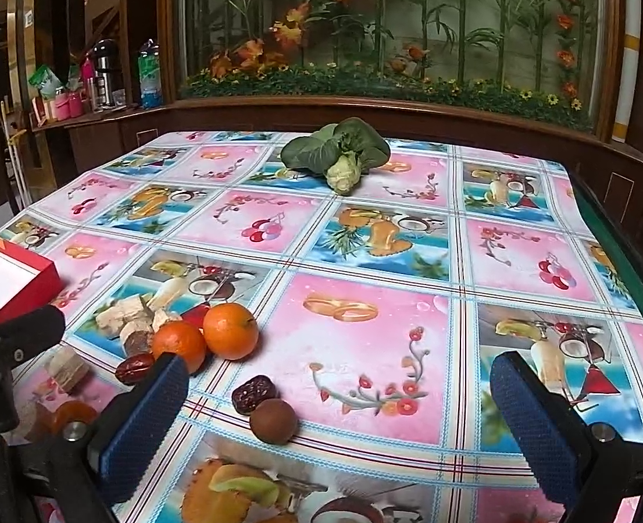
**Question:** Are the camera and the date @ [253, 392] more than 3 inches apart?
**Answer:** Yes

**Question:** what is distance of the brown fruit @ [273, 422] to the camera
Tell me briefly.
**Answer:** Somewhere near 6.1 inches.

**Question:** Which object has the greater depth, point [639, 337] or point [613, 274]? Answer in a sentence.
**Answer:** Point [613, 274] is the farther one.

